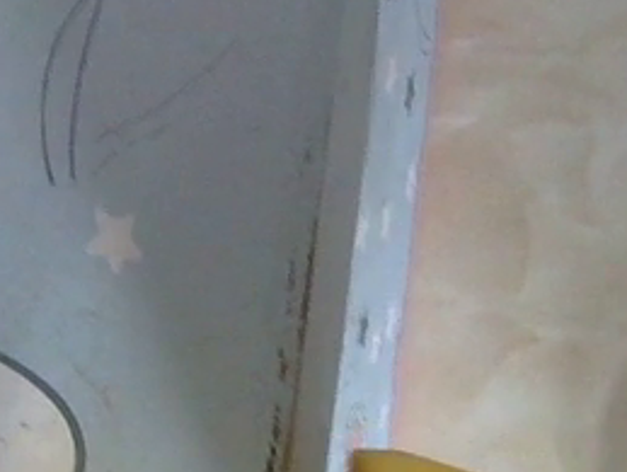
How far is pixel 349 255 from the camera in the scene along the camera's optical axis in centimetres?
8.8

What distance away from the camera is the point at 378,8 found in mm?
87

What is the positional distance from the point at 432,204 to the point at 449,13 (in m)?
0.031

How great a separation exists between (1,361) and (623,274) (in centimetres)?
9.6

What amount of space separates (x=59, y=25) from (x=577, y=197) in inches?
3.55

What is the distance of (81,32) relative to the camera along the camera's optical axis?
9.1cm

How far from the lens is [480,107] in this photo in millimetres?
156

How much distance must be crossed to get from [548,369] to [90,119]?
90mm

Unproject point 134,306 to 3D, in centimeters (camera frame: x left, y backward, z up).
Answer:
(1.7, -8.9, -0.7)

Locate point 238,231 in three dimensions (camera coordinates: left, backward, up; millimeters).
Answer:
(7, -87, 1)

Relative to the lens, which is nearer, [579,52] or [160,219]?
[160,219]

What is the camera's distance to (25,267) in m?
0.091

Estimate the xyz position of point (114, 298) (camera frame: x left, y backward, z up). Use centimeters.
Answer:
(1.9, -9.0, -0.6)

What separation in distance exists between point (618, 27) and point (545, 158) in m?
0.023

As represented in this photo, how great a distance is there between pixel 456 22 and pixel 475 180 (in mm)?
26

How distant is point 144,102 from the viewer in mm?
89

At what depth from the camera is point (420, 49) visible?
0.467ft

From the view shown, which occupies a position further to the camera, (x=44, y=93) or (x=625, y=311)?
(x=625, y=311)

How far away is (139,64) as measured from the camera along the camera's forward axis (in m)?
0.089

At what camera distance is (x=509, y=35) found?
155 mm
